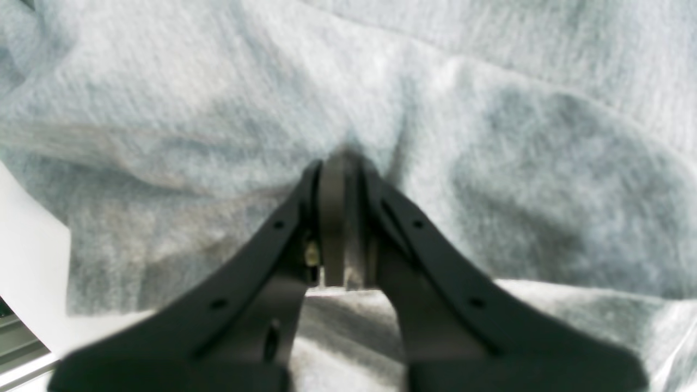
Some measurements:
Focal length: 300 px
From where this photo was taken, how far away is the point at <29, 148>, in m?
0.133 m
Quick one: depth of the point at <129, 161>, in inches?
5.1 in
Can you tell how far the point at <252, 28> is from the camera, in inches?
4.6 in
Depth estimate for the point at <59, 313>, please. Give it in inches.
6.4 in
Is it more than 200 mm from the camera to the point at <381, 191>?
No
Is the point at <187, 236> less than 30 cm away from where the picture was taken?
Yes
